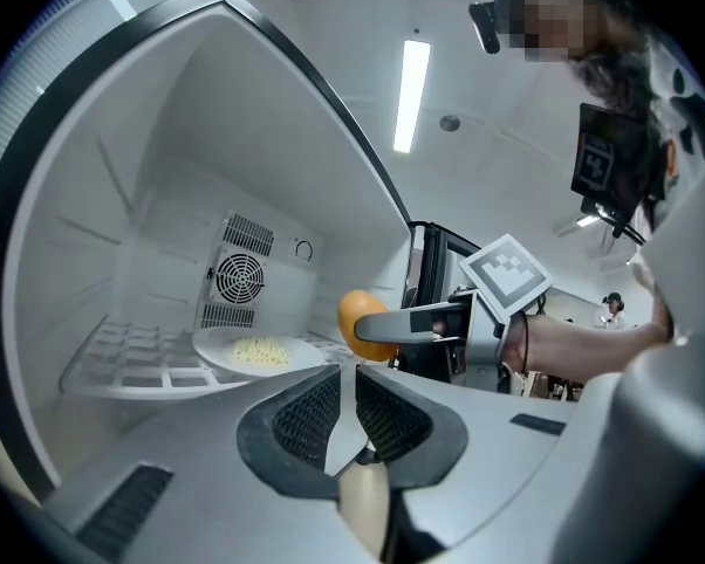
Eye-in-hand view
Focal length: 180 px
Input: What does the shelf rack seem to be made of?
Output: The rack seems to be made of white plastic or coated metal.
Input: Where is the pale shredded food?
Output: It is on a white plate resting on the rack.
Input: Do you think the spot at (244, 132) or the back-wall fan grille seen at (240, 281) is closer to the camera? Return JSON.
Output: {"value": "spot at (244, 132)"}
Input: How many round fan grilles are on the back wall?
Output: Just one.
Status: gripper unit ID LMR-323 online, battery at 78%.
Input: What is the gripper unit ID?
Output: The gripper unit ID is LMR-323.
